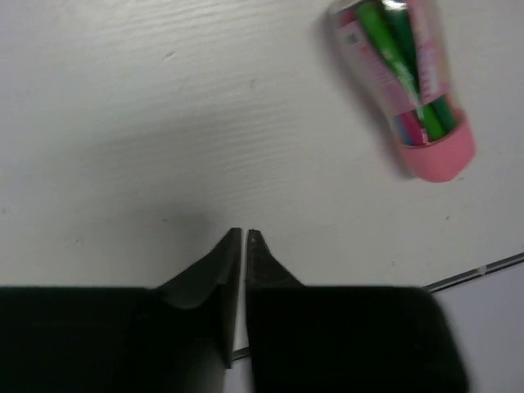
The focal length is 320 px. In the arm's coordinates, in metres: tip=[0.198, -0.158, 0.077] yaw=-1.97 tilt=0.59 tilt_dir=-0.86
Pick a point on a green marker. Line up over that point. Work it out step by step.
Green marker: pixel (375, 26)
Where the gripper would land: (219, 190)
Offset right in the image ≈ 0.072 m
Offset up in the image ≈ 0.092 m
Image right, in the arm's axes = (cos(yaw), sin(yaw)) = (cos(-1.97), sin(-1.97)) = (-0.389, -0.921)
Image up, in the arm's axes = (-sin(yaw), cos(yaw)) = (0.921, -0.389)
Move = offset right · image right + offset up · image up = 0.072 · (-0.389, -0.921) + 0.092 · (0.921, -0.389) = (0.057, -0.102) m
Goal = tip + move = (0.198, -0.158) + (0.057, -0.102) = (0.255, -0.260) m
Distance to move = √(0.057² + (-0.102)²) = 0.117 m
Lined up already (within 0.02 m)? 0.117 ≥ 0.02, so no
